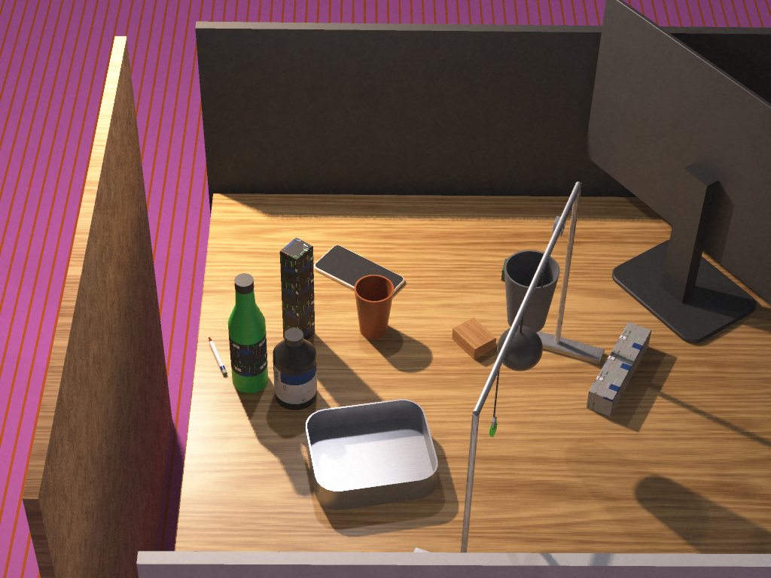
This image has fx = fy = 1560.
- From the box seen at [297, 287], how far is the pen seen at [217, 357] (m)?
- 0.19 m
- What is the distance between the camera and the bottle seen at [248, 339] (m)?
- 2.48 m
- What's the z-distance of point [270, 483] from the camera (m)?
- 2.43 m
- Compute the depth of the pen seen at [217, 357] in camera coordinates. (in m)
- 2.61 m
